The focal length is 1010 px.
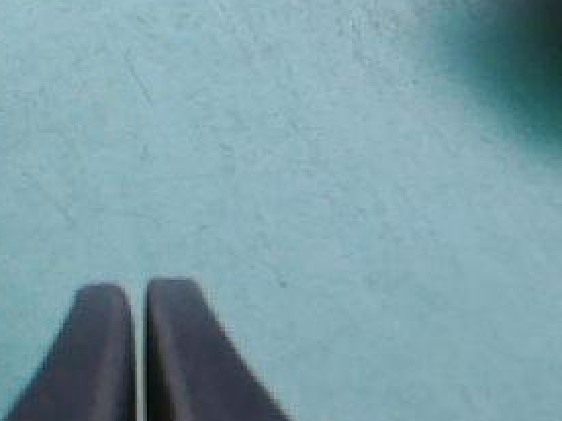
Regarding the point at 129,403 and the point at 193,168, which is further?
the point at 193,168

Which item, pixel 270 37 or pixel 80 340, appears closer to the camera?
pixel 80 340

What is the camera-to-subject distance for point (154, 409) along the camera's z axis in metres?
0.101

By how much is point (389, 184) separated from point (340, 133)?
24 millimetres

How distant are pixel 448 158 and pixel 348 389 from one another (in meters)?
0.092

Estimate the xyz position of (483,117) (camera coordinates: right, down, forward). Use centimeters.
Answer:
(6.8, -3.2, 36.0)

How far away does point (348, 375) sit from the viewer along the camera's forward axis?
0.298 metres

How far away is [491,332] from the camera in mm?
314

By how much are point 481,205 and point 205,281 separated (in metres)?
0.094

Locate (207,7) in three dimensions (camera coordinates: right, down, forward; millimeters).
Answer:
(-26, -75, 370)

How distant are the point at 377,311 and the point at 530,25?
141 mm

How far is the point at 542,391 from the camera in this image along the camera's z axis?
1.004 ft

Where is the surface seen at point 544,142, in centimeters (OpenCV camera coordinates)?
(8.7, -2.4, 35.8)

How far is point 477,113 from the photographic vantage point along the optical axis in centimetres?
36.0

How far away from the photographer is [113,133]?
0.331 metres

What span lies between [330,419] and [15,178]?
12.0 cm

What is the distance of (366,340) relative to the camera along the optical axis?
305mm

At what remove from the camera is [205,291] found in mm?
304

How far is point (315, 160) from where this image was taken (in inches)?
13.32

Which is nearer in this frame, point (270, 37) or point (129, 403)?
point (129, 403)

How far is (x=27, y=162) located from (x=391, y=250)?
0.386ft
